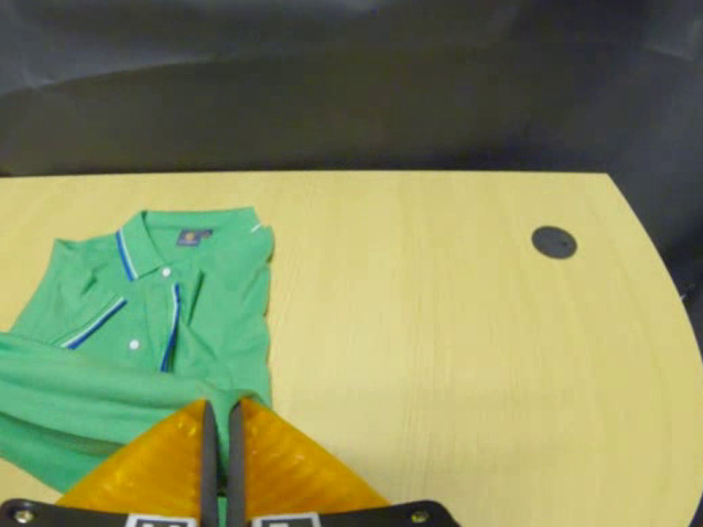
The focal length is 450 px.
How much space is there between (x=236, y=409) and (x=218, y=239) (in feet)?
1.178

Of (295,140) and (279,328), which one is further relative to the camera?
(295,140)

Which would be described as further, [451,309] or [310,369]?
[451,309]

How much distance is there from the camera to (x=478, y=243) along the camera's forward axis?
1.437 ft

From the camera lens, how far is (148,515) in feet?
0.216

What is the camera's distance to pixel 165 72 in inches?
18.42

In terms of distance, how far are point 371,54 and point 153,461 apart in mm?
493

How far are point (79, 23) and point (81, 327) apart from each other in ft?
1.486

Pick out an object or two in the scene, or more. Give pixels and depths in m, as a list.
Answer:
- shirt (163,314): 0.357 m
- table (501,394): 0.313 m

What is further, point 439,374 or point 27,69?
point 27,69

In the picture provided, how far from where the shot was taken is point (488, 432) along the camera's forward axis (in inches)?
11.43

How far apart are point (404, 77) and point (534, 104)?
0.579 feet

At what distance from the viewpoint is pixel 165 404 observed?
16.0 cm

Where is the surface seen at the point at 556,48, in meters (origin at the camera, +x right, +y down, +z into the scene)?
(0.274, -0.270, 0.419)

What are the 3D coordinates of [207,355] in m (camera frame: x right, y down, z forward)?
(-0.112, 0.087, 0.330)

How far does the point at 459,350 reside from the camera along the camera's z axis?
346mm

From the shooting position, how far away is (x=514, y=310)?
1.220 feet

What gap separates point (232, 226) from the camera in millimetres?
482
